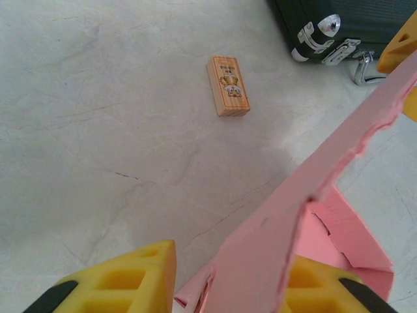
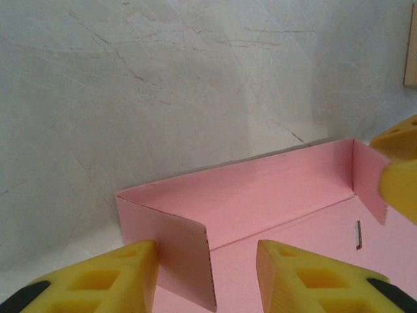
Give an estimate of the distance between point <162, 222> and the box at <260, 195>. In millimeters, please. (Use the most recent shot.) My estimate is 65mm.
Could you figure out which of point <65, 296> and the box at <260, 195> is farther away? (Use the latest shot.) The box at <260, 195> sits farther back.
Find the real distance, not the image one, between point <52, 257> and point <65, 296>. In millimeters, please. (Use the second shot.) 50mm
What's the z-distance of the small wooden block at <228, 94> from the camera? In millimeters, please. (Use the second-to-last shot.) It's about 241mm away.
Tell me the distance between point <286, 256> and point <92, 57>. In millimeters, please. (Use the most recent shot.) Straight line: 100mm.
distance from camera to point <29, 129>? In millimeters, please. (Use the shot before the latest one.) About 182mm.
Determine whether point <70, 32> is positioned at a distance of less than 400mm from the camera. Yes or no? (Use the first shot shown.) yes
